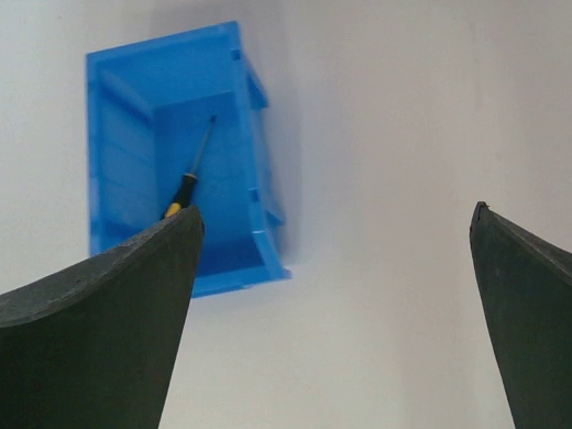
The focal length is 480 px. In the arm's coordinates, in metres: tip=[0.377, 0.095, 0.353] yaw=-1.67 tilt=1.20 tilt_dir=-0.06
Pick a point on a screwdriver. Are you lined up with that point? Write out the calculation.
Screwdriver: at (188, 184)
Going straight down, the gripper lands at: (376, 285)
Offset right in the image ≈ -0.196 m
Offset up in the image ≈ 0.106 m
Image right, in the arm's axes = (cos(yaw), sin(yaw)) = (cos(-1.67), sin(-1.67)) = (-0.099, -0.995)
Image up, in the arm's axes = (-sin(yaw), cos(yaw)) = (0.995, -0.099)
Move = offset right * image right + offset up * image up = -0.196 * (-0.099, -0.995) + 0.106 * (0.995, -0.099) = (0.125, 0.185) m
Goal = tip + move = (0.377, 0.095) + (0.125, 0.185) = (0.502, 0.280) m
Distance to move = sqrt(0.125^2 + 0.185^2) = 0.223 m
Lined up (within 0.02 m)? 0.223 >= 0.02, so no
